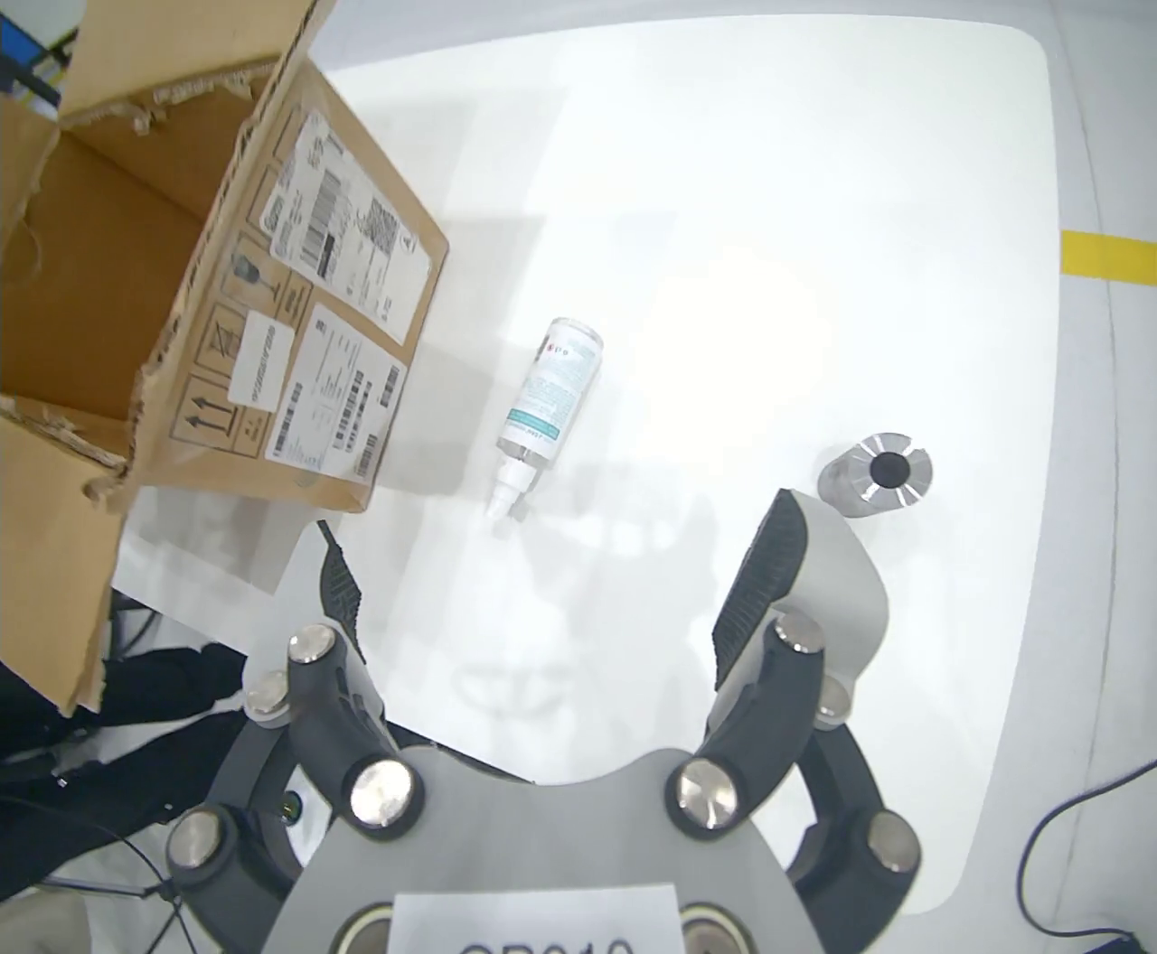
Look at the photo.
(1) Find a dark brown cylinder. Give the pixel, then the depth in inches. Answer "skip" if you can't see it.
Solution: skip
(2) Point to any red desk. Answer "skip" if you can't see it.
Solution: skip
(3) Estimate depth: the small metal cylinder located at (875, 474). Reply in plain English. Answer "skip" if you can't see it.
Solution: The z-distance from the camera to the small metal cylinder located at (875, 474) is 8.3 in.
